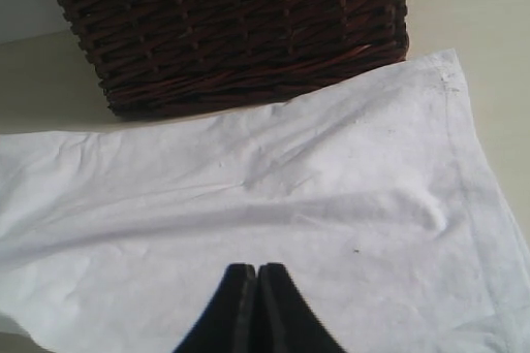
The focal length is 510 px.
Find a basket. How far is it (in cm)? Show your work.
Location: (236, 15)
Edge pixels: (71, 25), (405, 25)
Span in pixels = 405 - 71 = 334 px
Real span ≈ 27.8 cm
Depth = focal length · real span / span in pixels = 510 · 27.8 / 334 = 42.4 cm
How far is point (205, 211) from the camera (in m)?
0.365
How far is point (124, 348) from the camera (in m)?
0.297
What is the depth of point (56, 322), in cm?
31.1
